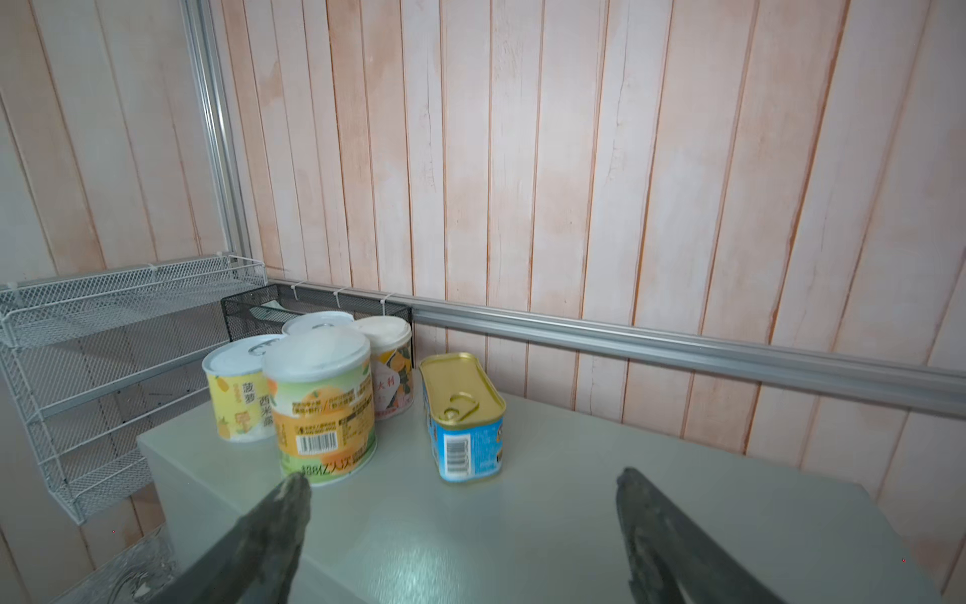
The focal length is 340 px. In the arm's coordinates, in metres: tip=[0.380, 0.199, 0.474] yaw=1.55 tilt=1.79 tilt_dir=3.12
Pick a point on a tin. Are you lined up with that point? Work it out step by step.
Tin: at (459, 418)
Going straight down, the gripper lands: below the image
Gap right in the image ≈ 0.000 m
Gap up in the image ≈ 0.125 m
Image right, in the arm's axes = (cos(yaw), sin(yaw)) = (cos(1.55), sin(1.55)) = (0.021, 1.000)
Image up, in the arm's axes = (-sin(yaw), cos(yaw)) = (-1.000, 0.021)
Move = gap right × image right + gap up × image up = 0.000 × (0.021, 1.000) + 0.125 × (-1.000, 0.021) = (-0.125, 0.003) m
New position = tip + move = (0.380, 0.199) + (-0.125, 0.003) = (0.255, 0.202) m
Distance to move = √((-0.125)² + 0.003²) = 0.125 m
Lined up (within 0.02 m)? 0.125 ≥ 0.02, so no
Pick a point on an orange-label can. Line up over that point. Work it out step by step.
Orange-label can: at (323, 413)
Going straight down, the gripper lands: below the image
Gap right in the image ≈ -0.092 m
Gap up in the image ≈ 0.127 m
Image right, in the arm's axes = (cos(yaw), sin(yaw)) = (cos(1.55), sin(1.55)) = (0.021, 1.000)
Image up, in the arm's axes = (-sin(yaw), cos(yaw)) = (-1.000, 0.021)
Move = gap right × image right + gap up × image up = -0.092 × (0.021, 1.000) + 0.127 × (-1.000, 0.021) = (-0.129, -0.089) m
New position = tip + move = (0.380, 0.199) + (-0.129, -0.089) = (0.251, 0.110) m
Distance to move = √((-0.129)² + (-0.089)²) = 0.157 m
Lined up before moving (within 0.02 m)? 0.157 ≥ 0.02, so no
